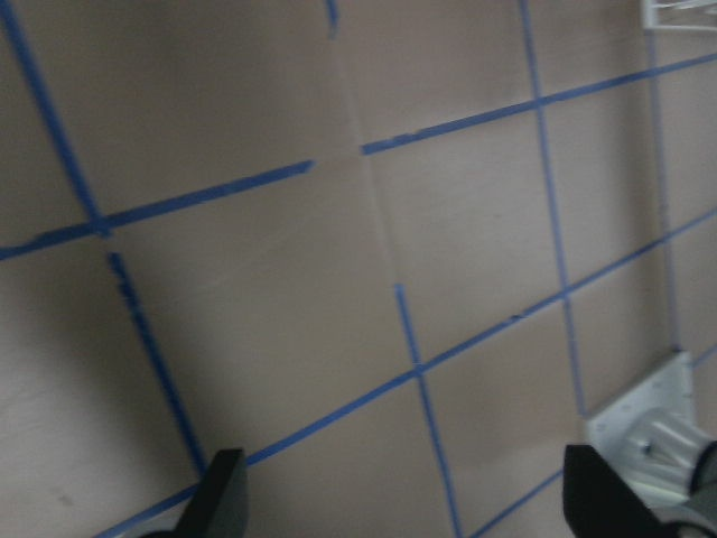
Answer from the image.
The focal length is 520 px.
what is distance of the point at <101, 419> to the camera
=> 15.9 in
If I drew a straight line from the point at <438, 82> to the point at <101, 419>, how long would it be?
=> 16.9 in
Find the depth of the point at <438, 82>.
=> 20.5 in
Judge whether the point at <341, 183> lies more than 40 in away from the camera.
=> no
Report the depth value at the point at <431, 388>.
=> 22.8 in
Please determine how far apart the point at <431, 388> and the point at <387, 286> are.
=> 5.4 in
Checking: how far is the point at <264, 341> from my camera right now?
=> 18.3 in
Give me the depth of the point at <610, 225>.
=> 27.7 in
